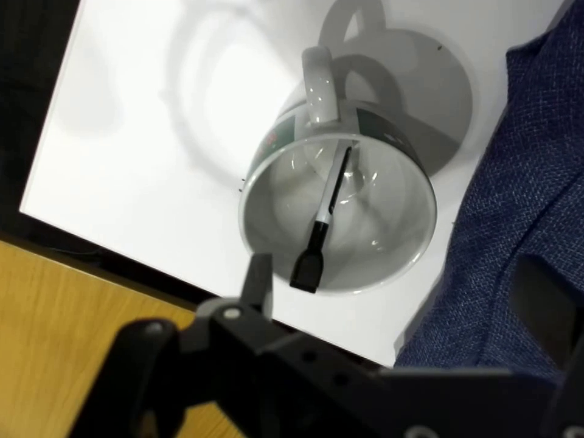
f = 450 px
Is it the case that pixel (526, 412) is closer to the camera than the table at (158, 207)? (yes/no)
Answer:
yes
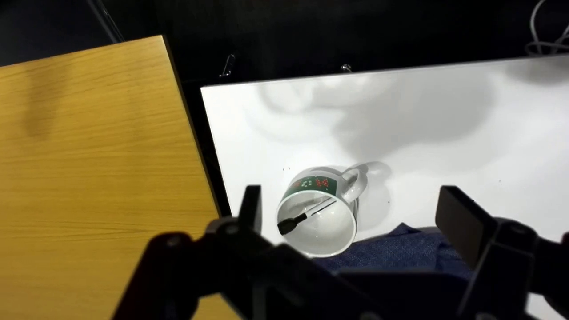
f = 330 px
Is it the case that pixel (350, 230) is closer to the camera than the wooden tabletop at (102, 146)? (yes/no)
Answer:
yes
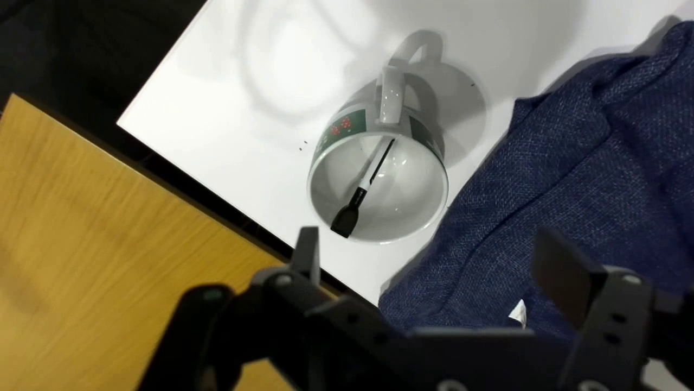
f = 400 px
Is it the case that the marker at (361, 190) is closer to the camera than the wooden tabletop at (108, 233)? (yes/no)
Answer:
yes
